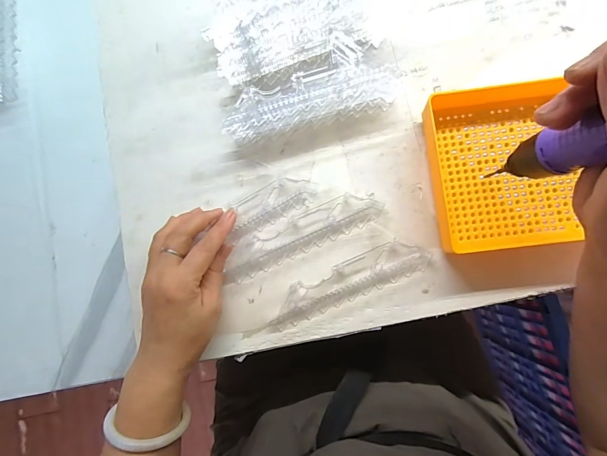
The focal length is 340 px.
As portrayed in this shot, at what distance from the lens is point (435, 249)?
33.2cm

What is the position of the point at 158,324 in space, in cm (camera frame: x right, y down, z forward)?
(-12.3, 8.2, 29.2)

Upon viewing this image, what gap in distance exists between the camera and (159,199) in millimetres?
359

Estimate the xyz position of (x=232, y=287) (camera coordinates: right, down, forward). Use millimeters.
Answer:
(-72, 60, 347)

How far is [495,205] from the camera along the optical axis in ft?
1.066

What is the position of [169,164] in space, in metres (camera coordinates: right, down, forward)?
(-0.142, -0.067, 0.364)

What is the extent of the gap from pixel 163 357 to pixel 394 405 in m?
0.243

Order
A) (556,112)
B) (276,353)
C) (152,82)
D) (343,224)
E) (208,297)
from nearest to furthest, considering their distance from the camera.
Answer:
1. (556,112)
2. (208,297)
3. (343,224)
4. (152,82)
5. (276,353)

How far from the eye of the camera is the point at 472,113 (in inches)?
13.22

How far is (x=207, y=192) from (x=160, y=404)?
0.199 metres

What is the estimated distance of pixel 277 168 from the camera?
0.353 m

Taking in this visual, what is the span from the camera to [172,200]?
0.357 metres

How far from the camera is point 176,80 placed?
1.238 feet

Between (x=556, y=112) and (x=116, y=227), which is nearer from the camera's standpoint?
(x=556, y=112)

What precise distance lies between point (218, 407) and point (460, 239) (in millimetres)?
431

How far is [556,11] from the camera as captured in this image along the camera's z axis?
354mm

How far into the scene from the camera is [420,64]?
1.178ft

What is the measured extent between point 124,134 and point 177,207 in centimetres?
10.4

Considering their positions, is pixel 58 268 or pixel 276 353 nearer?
pixel 58 268

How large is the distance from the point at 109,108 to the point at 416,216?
0.347 m

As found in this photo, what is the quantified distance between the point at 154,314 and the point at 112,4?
0.347m

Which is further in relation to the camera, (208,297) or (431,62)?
(431,62)

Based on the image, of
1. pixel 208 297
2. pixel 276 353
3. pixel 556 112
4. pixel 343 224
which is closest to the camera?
pixel 556 112
